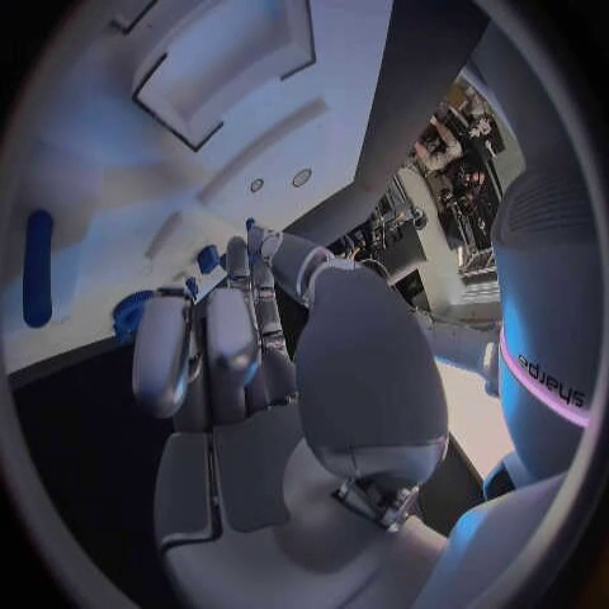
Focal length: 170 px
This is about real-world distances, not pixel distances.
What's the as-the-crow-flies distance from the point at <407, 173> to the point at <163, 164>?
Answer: 379.5 centimetres.
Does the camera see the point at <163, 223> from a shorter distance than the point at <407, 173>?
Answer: Yes.
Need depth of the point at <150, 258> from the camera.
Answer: 11.7 centimetres.
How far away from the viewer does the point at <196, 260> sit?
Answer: 17.2 centimetres.
